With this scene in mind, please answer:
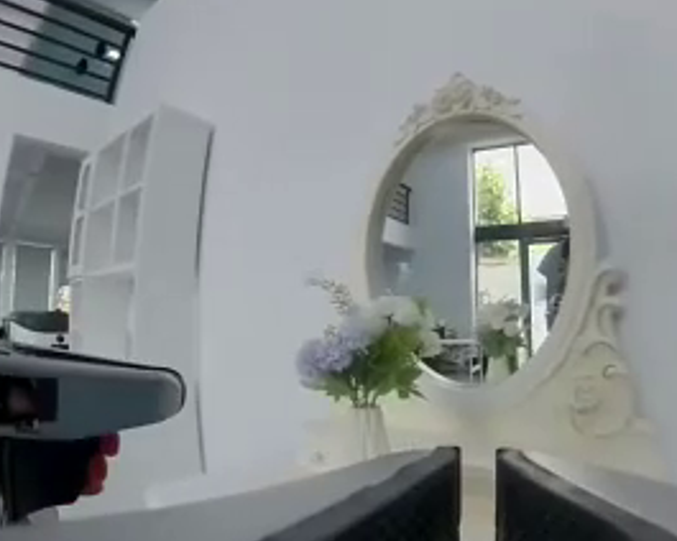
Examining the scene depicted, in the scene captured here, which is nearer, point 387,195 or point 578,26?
point 578,26

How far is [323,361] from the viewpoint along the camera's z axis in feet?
1.660

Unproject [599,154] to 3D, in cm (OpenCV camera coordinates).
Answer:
(45.2, -21.5, 56.2)

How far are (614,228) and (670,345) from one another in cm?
22.9

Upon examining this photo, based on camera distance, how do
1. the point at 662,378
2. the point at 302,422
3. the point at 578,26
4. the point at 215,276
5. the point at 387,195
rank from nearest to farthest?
the point at 662,378
the point at 578,26
the point at 387,195
the point at 302,422
the point at 215,276

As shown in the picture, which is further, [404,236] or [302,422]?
[302,422]

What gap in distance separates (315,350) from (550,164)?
20.29 inches

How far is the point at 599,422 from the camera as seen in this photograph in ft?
1.724

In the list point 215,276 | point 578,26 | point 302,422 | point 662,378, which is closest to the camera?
point 662,378

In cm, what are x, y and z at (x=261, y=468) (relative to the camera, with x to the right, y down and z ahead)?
(-28.3, 64.8, 127.9)

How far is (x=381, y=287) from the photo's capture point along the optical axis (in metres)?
0.885

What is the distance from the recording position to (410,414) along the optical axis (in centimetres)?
78.2

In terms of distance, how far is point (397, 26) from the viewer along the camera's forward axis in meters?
0.919

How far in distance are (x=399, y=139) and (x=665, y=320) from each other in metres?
0.669

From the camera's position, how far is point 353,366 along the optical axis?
0.502 m

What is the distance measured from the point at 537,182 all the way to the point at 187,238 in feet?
4.526

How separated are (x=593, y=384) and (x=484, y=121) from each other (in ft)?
1.840

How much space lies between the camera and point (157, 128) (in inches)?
60.66

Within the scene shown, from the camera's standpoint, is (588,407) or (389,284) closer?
(588,407)

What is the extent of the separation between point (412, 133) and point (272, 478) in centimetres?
112.8

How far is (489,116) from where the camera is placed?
0.699 metres

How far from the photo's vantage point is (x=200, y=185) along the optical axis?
1.681 metres

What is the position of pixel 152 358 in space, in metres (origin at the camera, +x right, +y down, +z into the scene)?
(-0.704, 0.320, 1.483)
